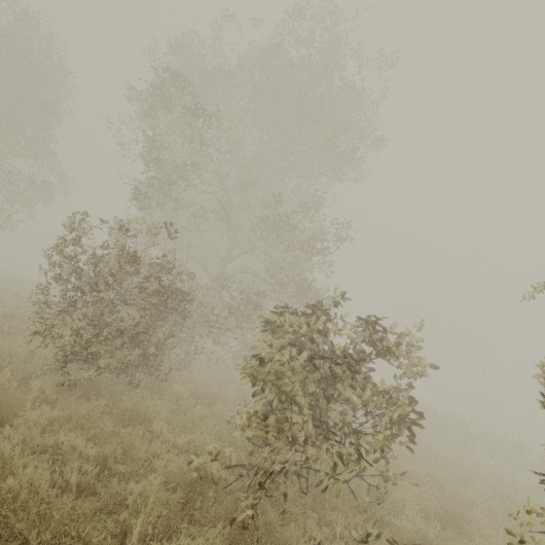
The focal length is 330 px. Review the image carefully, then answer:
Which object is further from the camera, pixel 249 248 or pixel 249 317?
pixel 249 248

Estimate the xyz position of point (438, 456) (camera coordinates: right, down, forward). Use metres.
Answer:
(6.52, 7.20, 13.03)

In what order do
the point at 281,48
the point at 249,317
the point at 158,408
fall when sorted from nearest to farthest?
the point at 158,408 → the point at 249,317 → the point at 281,48

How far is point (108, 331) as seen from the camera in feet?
21.8

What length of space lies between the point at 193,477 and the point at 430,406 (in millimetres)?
33032

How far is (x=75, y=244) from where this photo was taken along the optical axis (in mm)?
7504

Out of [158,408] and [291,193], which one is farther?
[291,193]

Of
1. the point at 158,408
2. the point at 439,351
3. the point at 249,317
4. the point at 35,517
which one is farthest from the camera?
the point at 439,351

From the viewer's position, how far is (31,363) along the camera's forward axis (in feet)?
23.6

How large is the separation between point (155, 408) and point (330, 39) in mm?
17080

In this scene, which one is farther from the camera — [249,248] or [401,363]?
[249,248]

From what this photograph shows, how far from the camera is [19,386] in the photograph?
7.10 metres

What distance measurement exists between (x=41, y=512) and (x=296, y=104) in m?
15.6

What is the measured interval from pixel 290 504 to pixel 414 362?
9.61ft

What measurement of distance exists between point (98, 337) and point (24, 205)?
19.2m

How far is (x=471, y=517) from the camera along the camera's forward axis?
6957mm

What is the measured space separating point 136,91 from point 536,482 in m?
21.6

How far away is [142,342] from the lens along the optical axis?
840 cm

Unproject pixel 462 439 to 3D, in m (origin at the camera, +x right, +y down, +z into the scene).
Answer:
(9.88, 8.69, 17.27)

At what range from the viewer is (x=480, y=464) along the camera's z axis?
1304 centimetres

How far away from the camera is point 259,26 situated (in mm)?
15651
